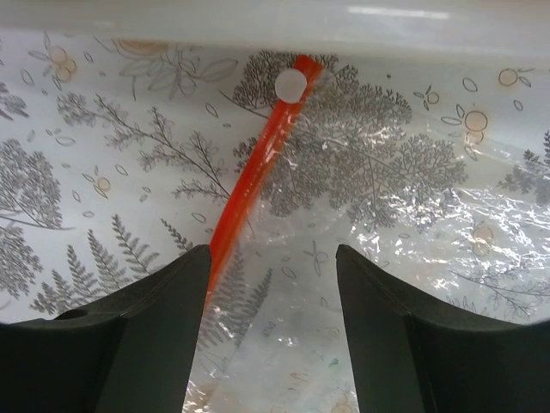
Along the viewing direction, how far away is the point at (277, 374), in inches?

8.2in

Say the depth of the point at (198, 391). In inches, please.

8.5in

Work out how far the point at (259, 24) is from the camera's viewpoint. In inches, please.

2.8in

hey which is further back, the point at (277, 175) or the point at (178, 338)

the point at (277, 175)

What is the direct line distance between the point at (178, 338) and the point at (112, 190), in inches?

4.8in

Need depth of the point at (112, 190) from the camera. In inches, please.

7.6in

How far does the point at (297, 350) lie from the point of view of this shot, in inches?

8.0in

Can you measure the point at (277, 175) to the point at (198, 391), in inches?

5.9in

